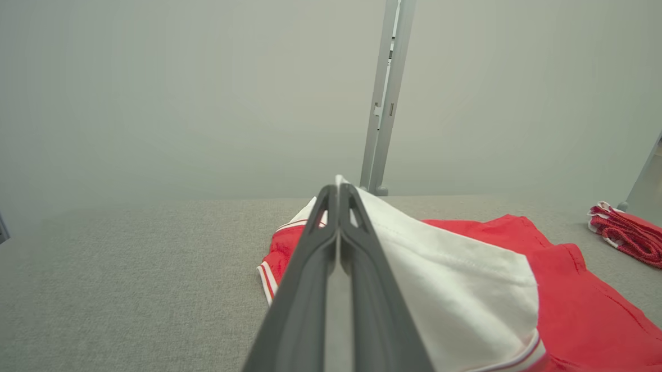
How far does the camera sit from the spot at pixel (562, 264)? Around 13.9 inches.
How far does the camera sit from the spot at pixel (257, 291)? Around 11.2 inches.
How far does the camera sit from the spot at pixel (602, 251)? Around 16.4 inches.
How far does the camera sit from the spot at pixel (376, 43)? Around 27.2 inches.
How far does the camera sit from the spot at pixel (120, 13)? Around 21.2 inches.
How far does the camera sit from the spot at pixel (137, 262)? Around 12.0 inches.
